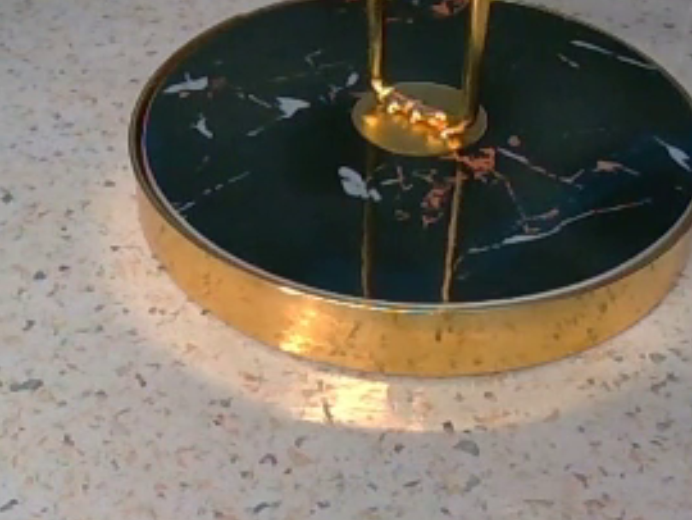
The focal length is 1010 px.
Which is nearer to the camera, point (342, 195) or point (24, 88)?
point (342, 195)

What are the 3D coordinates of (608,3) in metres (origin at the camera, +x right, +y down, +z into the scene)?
(0.094, -0.090, 0.376)

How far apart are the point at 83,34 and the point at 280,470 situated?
0.202 metres

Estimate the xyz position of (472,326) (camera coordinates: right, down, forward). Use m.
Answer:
(0.028, 0.015, 0.223)

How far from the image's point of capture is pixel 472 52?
255 millimetres

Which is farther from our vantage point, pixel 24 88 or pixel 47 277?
pixel 24 88

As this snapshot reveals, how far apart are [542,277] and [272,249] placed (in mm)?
62

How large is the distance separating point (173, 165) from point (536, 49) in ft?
0.377

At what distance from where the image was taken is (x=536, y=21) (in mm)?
317

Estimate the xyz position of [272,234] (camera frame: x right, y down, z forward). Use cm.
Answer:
(-1.7, -0.5, 24.0)

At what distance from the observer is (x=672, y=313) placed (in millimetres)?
251

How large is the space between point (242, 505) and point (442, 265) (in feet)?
0.236

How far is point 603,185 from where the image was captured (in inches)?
10.10

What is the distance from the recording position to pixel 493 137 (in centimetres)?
27.2

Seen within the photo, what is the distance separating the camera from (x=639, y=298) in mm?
242

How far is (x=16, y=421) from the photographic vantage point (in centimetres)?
22.0

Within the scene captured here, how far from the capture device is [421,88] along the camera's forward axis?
28.4 centimetres

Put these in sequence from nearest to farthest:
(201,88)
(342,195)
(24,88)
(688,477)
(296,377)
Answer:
(688,477), (296,377), (342,195), (201,88), (24,88)

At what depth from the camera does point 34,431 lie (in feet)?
0.714

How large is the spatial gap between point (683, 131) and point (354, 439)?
12.7 centimetres

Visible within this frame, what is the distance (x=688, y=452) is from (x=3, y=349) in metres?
0.159

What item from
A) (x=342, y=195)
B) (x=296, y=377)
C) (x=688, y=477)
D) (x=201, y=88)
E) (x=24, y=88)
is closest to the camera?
(x=688, y=477)
